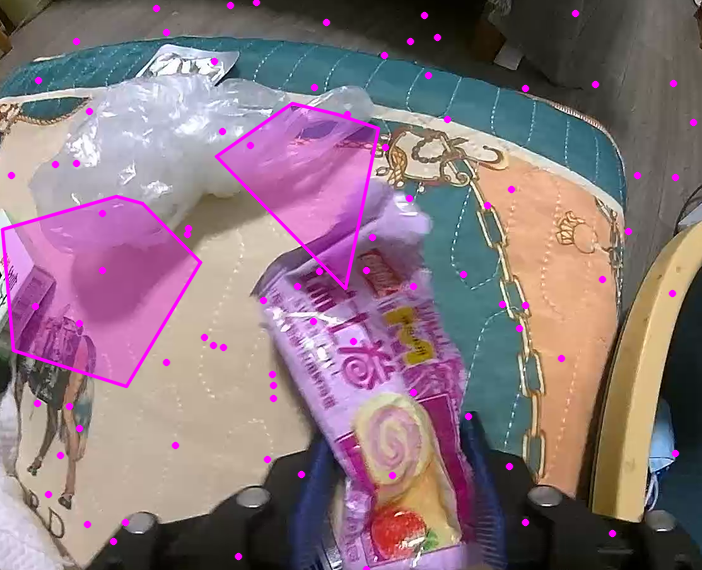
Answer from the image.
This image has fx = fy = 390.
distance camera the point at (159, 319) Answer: Approx. 0.143 m
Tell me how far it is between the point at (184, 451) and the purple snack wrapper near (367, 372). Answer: Approx. 0.078 m
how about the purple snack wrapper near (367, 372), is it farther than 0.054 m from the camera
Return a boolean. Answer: True
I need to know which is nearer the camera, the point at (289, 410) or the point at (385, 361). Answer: The point at (385, 361)
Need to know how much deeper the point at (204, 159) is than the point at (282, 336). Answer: Approx. 0.020 m
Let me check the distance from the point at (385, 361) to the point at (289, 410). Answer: Approx. 0.043 m
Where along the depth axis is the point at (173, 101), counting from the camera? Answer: Approx. 0.129 m
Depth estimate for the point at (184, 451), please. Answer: Approx. 0.124 m
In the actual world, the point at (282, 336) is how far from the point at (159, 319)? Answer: Approx. 0.065 m
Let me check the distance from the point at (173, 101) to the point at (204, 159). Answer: Approx. 0.030 m
